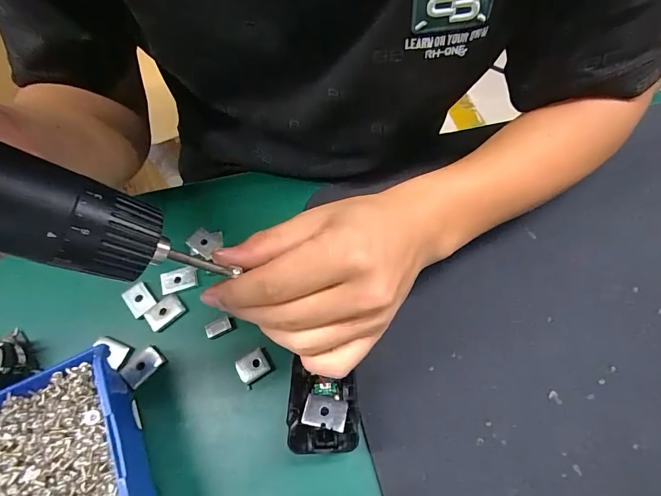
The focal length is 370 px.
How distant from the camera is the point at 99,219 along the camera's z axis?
0.131 meters

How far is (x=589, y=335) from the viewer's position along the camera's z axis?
0.910 feet

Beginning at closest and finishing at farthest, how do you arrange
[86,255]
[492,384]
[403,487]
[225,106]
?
[86,255], [403,487], [492,384], [225,106]

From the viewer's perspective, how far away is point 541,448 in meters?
0.246

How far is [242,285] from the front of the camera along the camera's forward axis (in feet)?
0.601

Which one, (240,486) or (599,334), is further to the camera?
(599,334)

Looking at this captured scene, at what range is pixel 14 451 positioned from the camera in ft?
0.742

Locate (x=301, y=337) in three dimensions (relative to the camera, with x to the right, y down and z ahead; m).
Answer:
(-0.015, 0.046, 0.192)

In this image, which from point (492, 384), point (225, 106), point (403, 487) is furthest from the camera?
point (225, 106)

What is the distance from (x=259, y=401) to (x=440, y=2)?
11.16 inches

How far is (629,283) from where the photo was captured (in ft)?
0.960

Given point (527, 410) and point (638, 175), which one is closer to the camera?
point (527, 410)

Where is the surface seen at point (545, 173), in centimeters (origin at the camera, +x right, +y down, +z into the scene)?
(14.8, -5.1, 25.6)

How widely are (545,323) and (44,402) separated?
0.353 metres

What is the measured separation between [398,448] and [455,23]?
10.67 inches

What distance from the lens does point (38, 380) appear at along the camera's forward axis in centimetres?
24.7

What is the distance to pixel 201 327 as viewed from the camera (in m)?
0.303

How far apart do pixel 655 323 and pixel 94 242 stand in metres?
0.366

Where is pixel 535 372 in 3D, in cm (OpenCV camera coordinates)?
(14.8, 8.9, 26.8)

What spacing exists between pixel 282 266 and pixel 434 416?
0.548 ft

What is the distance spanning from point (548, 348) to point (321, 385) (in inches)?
6.70

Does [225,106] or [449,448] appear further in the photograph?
[225,106]

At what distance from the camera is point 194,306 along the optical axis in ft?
1.009
